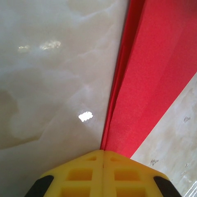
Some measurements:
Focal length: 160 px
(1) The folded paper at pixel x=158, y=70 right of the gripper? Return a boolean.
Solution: True
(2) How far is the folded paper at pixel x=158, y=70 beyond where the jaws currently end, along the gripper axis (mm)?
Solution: 36
